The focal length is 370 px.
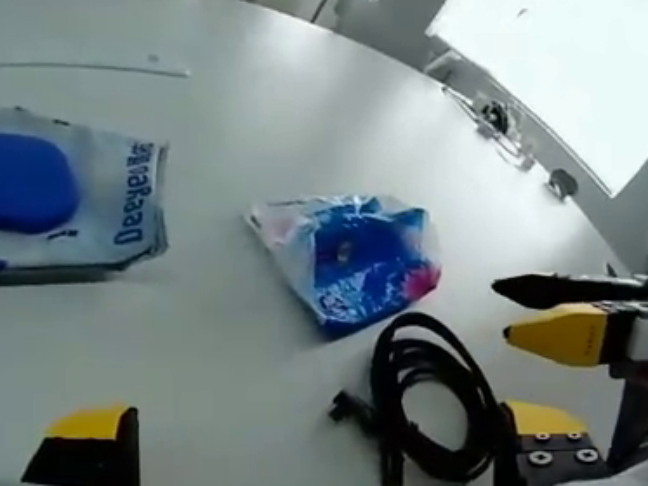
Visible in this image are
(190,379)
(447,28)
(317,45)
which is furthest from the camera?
(447,28)

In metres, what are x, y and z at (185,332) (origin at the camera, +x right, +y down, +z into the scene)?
(-0.068, 0.044, 0.167)

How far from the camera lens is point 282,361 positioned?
0.183 m

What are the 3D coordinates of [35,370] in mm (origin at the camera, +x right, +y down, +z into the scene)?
(-123, 54, 113)

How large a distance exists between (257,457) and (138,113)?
0.274 m

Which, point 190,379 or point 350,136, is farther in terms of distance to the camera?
point 350,136

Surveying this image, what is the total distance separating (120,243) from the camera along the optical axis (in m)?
0.166

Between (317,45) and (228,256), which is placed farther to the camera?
(317,45)

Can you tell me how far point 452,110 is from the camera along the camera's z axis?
1023 millimetres

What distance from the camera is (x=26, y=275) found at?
0.448ft

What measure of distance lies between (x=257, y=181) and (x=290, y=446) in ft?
0.649

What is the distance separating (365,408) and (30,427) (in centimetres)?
16.0

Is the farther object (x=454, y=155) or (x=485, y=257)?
(x=454, y=155)

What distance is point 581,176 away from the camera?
5.629 ft

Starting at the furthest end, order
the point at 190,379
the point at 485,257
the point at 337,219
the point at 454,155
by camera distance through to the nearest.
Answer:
the point at 454,155 > the point at 485,257 > the point at 337,219 > the point at 190,379

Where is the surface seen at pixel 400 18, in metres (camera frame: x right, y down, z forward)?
(0.604, -1.761, 2.436)

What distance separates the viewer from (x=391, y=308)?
24.9 cm

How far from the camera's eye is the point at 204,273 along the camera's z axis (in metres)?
0.197

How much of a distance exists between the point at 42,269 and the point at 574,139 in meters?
2.368

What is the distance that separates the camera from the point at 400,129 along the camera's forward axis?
574 mm

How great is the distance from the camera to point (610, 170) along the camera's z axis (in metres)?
1.592

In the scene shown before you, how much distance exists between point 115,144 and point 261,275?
0.132 metres

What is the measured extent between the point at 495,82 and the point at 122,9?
7.368 feet
